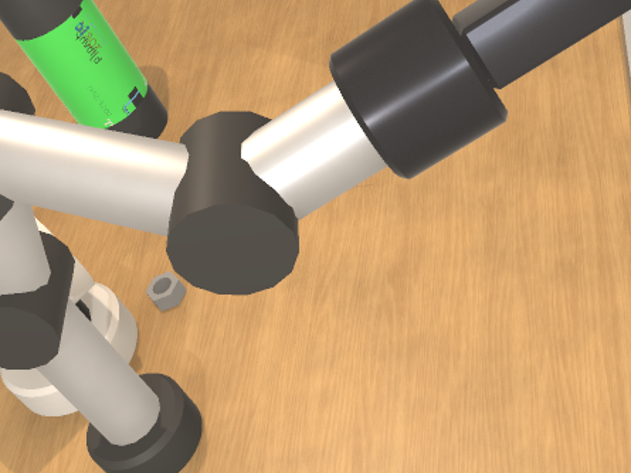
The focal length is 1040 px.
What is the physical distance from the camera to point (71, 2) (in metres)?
0.864

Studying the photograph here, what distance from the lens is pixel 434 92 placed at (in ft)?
1.376

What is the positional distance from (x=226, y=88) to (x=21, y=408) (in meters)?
0.358

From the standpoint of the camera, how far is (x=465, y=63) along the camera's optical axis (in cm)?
41.6

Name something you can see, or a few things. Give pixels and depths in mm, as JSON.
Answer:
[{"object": "bottle", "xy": [53, 16], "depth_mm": 857}, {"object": "nut", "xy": [166, 291], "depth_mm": 796}]

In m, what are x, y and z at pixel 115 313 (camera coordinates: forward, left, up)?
(0.772, 0.150, -0.058)

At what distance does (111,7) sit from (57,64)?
1.052ft

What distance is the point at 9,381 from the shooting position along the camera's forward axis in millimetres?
767

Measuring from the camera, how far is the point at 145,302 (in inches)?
32.23

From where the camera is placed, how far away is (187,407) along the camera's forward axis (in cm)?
69.2

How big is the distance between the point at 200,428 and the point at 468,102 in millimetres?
361

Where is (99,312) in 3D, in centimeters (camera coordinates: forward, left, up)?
(77.7, 16.3, -5.8)

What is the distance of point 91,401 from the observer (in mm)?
643

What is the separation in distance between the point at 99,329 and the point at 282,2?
426mm

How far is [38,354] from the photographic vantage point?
593mm
